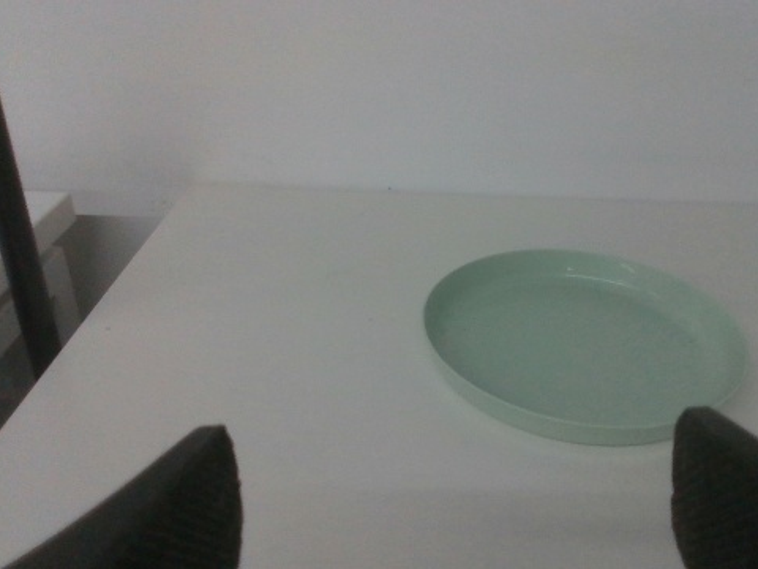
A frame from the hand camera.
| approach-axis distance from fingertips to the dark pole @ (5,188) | 267 mm |
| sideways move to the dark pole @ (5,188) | left by 229 mm |
